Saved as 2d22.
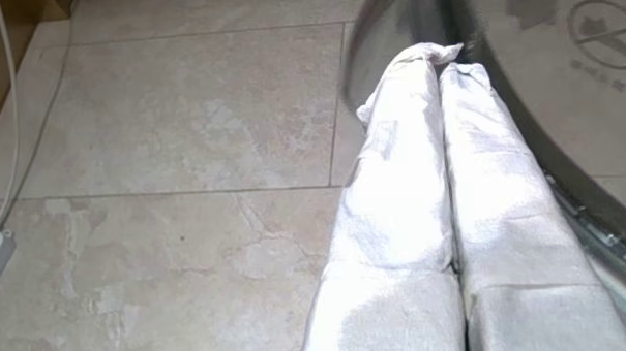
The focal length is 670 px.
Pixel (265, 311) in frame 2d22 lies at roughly 103.6 centimeters from the camera.
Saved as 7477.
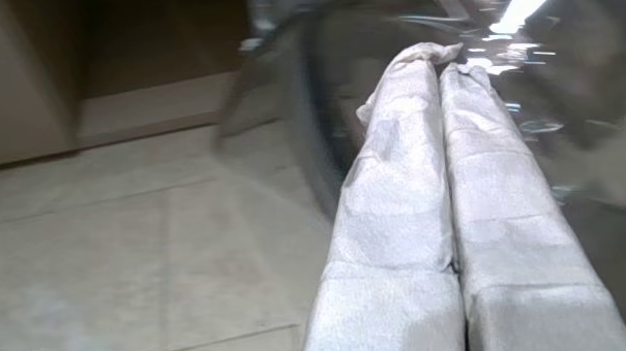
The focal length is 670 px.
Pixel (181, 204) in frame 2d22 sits 118.4 centimeters from the camera.
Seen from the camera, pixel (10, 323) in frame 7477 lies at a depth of 127.0 centimeters.
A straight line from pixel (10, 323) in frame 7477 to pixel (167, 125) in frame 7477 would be 47.3 centimeters long.
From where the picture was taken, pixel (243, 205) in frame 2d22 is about 114.2 centimeters away.
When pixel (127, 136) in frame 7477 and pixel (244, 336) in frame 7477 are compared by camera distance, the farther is pixel (127, 136) in frame 7477.
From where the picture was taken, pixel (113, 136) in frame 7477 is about 150.0 centimeters away.
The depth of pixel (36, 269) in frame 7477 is 133.1 centimeters.
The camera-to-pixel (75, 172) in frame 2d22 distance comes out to 129.3 centimeters.
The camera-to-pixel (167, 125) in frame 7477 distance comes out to 145.9 centimeters.
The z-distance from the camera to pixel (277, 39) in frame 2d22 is 130.2 centimeters.
